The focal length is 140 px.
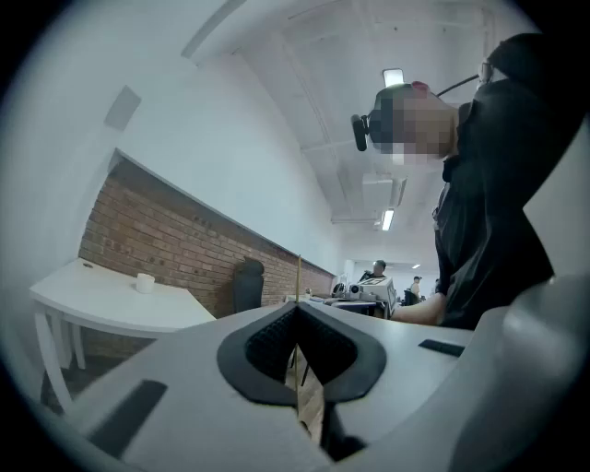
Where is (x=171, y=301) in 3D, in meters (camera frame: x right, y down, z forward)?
(-0.693, 0.388, 0.588)

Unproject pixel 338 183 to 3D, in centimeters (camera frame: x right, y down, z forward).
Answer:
(95.0, -107.1, 283.8)

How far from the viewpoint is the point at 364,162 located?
220.6cm

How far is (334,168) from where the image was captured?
2481 millimetres

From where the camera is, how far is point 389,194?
2242mm

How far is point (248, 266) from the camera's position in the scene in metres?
1.289

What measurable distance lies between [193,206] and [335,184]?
269.6cm

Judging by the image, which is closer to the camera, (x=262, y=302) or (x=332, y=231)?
(x=262, y=302)

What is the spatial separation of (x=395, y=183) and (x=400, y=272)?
12.051 feet

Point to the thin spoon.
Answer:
(299, 277)

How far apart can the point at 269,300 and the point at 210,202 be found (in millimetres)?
1470

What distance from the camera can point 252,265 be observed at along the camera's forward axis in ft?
4.366

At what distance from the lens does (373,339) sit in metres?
0.049

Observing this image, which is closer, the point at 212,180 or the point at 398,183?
the point at 212,180

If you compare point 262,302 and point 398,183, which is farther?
point 398,183

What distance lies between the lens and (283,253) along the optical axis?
6.821 ft

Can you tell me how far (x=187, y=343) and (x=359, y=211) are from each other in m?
4.019

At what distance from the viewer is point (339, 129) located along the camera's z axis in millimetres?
1756
